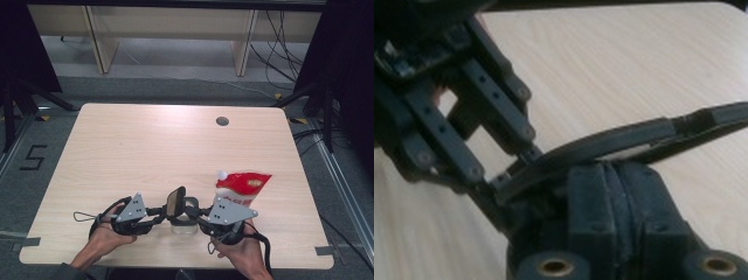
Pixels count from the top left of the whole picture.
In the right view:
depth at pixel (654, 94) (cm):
41.5
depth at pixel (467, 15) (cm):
18.3
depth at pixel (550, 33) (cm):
49.4
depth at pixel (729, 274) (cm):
6.5
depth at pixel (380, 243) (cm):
24.4
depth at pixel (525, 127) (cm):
21.8
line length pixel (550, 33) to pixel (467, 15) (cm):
31.9
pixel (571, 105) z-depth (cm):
38.2
